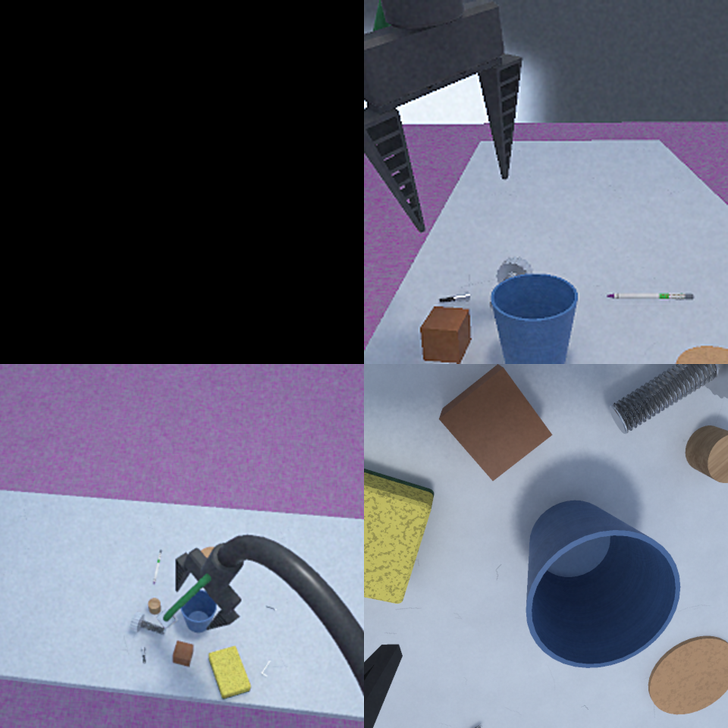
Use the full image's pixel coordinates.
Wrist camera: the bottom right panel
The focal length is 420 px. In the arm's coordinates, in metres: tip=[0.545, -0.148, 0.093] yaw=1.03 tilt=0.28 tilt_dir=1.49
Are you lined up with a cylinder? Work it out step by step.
Cylinder: pixel (719, 453)
Spot straight below the gripper: (514, 473)
Gap right in the picture ≈ 0.129 m
Gap up in the picture ≈ 0.013 m
Picture right, in the arm's axes = (cos(yaw), sin(yaw)) = (cos(1.03), sin(1.03)) = (0.515, 0.857)
Picture up, in the arm's axes = (-sin(yaw), cos(yaw)) = (-0.857, 0.515)
Move = gap right * picture right + gap up * picture up = 0.129 * (0.515, 0.857) + 0.013 * (-0.857, 0.515) = (0.055, 0.117) m
New position = tip + move = (0.545, -0.148) + (0.055, 0.117) = (0.600, -0.031) m
Distance to move = sqrt(0.055^2 + 0.117^2) = 0.129 m
Lined up (within 0.02 m)? 0.129 >= 0.02, so no
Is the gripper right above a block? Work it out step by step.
Block: pixel (494, 422)
Spot straight below the gripper: (514, 473)
Gap right in the picture ≈ -0.012 m
Gap up in the picture ≈ 0.039 m
Picture right, in the arm's axes = (cos(yaw), sin(yaw)) = (cos(1.03), sin(1.03)) = (0.515, 0.857)
Picture up, in the arm's axes = (-sin(yaw), cos(yaw)) = (-0.857, 0.515)
Move = gap right * picture right + gap up * picture up = -0.012 * (0.515, 0.857) + 0.039 * (-0.857, 0.515) = (-0.040, 0.010) m
New position = tip + move = (0.545, -0.148) + (-0.040, 0.010) = (0.505, -0.138) m
Distance to move = sqrt((-0.040)^2 + 0.010^2) = 0.041 m
Lined up (within 0.02 m)? 0.041 >= 0.02, so no
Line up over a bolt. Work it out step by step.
Bolt: pixel (679, 387)
Spot straight below the gripper: (514, 473)
Gap right in the picture ≈ 0.096 m
Gap up in the picture ≈ 0.054 m
Picture right, in the arm's axes = (cos(yaw), sin(yaw)) = (cos(1.03), sin(1.03)) = (0.515, 0.857)
Picture up, in the arm's axes = (-sin(yaw), cos(yaw)) = (-0.857, 0.515)
Move = gap right * picture right + gap up * picture up = 0.096 * (0.515, 0.857) + 0.054 * (-0.857, 0.515) = (0.003, 0.110) m
New position = tip + move = (0.545, -0.148) + (0.003, 0.110) = (0.548, -0.038) m
Distance to move = sqrt(0.003^2 + 0.110^2) = 0.110 m
Lined up already (within 0.02 m)? 0.110 >= 0.02, so no
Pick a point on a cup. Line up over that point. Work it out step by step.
Cup: pixel (596, 586)
Spot straight below the gripper: (514, 473)
Gap right in the picture ≈ 0.051 m
Gap up in the picture ≈ -0.081 m
Picture right, in the arm's axes = (cos(yaw), sin(yaw)) = (cos(1.03), sin(1.03)) = (0.515, 0.857)
Picture up, in the arm's axes = (-sin(yaw), cos(yaw)) = (-0.857, 0.515)
Move = gap right * picture right + gap up * picture up = 0.051 * (0.515, 0.857) + (-0.081) * (-0.857, 0.515) = (0.096, 0.002) m
New position = tip + move = (0.545, -0.148) + (0.096, 0.002) = (0.641, -0.146) m
Distance to move = sqrt(0.096^2 + 0.002^2) = 0.096 m
Lined up already (within 0.02 m)? 0.096 >= 0.02, so no
